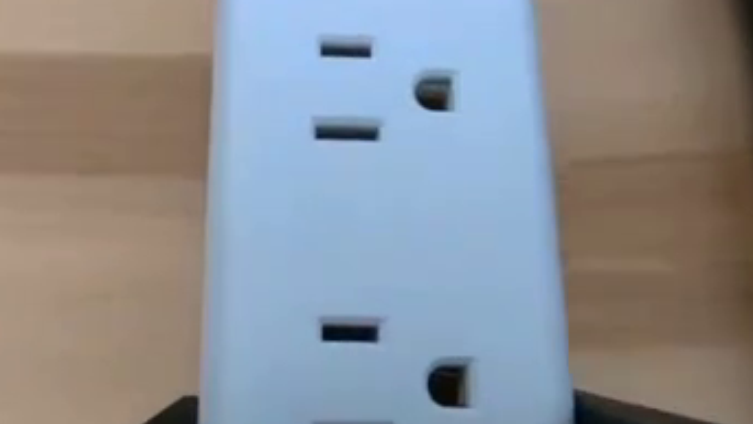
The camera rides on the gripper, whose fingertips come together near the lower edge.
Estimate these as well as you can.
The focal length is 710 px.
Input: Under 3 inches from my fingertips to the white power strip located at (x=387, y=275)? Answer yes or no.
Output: Yes
